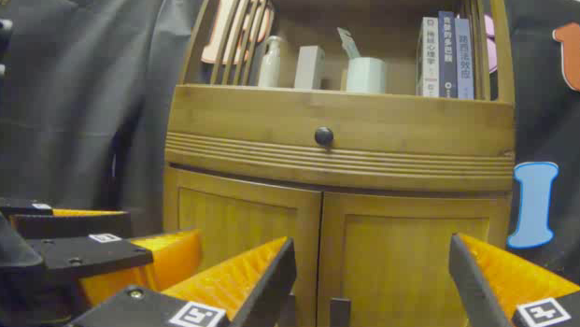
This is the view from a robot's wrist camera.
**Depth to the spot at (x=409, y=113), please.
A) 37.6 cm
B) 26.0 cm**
A

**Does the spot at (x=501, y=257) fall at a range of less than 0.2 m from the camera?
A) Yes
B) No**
A

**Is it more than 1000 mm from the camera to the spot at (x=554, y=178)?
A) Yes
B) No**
B

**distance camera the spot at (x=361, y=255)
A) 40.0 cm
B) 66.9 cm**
A

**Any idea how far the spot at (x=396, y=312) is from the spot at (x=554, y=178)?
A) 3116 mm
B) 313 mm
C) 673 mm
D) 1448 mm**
C

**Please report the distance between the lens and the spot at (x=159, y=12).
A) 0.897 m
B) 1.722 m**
A

